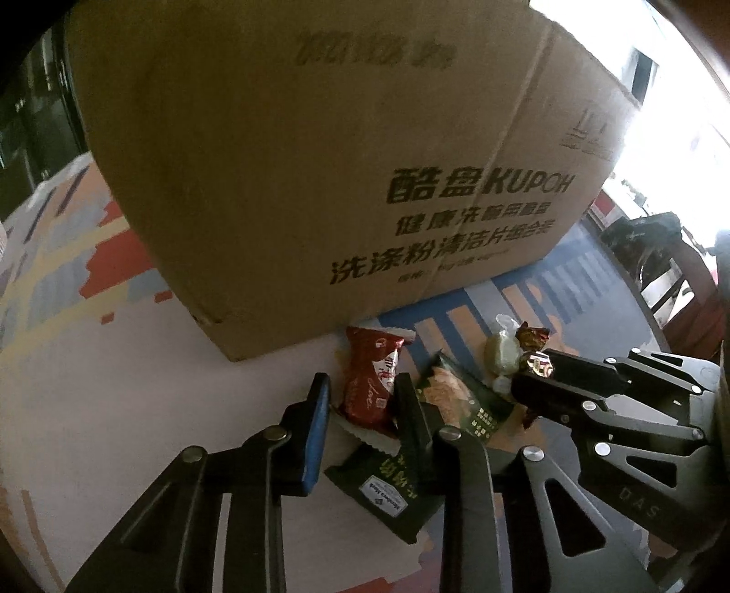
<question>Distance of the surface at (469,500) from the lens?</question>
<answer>Around 2.0 inches</answer>
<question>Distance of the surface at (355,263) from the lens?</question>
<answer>Around 3.7 inches</answer>
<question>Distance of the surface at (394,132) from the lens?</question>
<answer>Around 2.1 inches</answer>
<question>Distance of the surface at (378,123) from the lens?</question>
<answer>Around 2.0 inches</answer>
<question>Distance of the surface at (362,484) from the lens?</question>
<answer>Around 3.9 inches</answer>
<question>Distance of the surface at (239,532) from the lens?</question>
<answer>Around 1.6 inches</answer>
